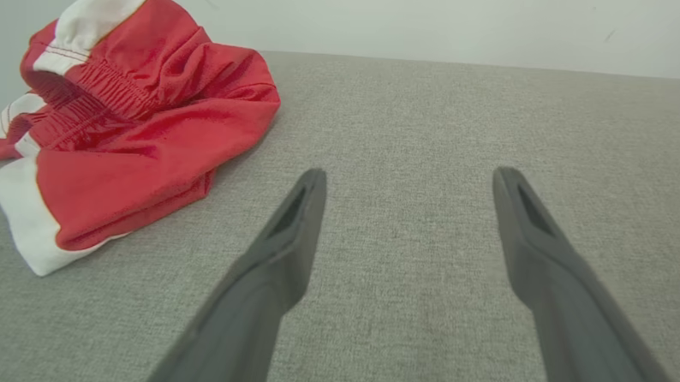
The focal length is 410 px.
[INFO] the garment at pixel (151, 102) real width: 14.8 centimeters
